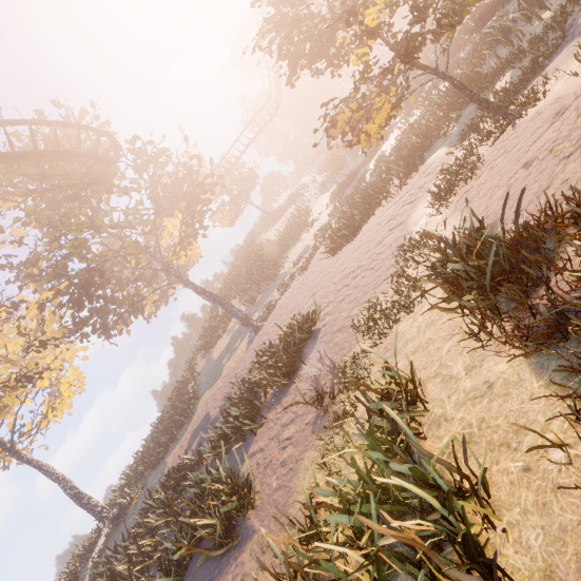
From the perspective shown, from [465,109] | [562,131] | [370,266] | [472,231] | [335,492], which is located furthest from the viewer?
[465,109]

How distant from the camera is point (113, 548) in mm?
18096

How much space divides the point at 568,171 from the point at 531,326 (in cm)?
339

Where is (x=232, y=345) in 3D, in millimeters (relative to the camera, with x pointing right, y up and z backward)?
(-4597, -4403, -26900)

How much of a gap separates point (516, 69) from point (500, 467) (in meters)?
13.8

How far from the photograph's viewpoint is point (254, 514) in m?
7.66

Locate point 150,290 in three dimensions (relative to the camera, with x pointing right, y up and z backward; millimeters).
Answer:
(-14569, -34, -35199)

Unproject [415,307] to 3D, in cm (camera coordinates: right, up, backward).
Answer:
(302, -41, -807)

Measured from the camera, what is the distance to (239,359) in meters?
21.9

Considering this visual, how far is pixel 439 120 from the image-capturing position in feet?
52.9

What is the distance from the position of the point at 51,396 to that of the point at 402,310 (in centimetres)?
2810

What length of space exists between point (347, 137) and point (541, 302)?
37.1 m

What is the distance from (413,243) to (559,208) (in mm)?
5534

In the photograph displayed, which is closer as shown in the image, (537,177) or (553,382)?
(553,382)

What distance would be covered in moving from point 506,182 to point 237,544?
33.1 ft

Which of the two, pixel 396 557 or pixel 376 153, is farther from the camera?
pixel 376 153

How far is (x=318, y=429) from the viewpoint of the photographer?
8.02 metres

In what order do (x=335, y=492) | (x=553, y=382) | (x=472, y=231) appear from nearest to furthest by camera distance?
(x=553, y=382), (x=335, y=492), (x=472, y=231)

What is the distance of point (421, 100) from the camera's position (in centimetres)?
2236

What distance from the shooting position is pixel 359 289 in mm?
11846

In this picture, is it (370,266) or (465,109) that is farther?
(465,109)

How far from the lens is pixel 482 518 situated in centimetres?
332

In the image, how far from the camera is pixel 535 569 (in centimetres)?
272
